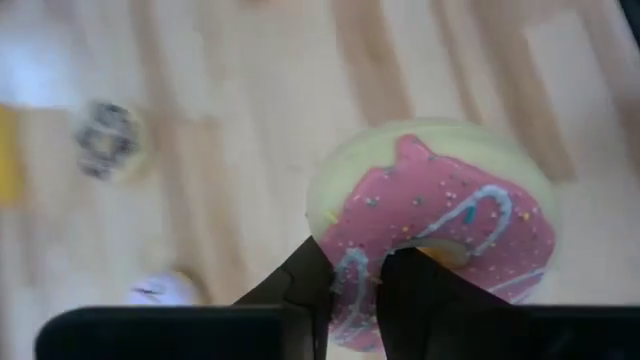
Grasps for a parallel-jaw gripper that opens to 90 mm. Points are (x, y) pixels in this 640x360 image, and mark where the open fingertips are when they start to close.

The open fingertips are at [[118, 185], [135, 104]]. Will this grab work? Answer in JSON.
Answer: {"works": true}

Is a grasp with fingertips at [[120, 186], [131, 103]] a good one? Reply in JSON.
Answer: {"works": true}

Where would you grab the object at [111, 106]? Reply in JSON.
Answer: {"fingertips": [[117, 185], [131, 103]]}

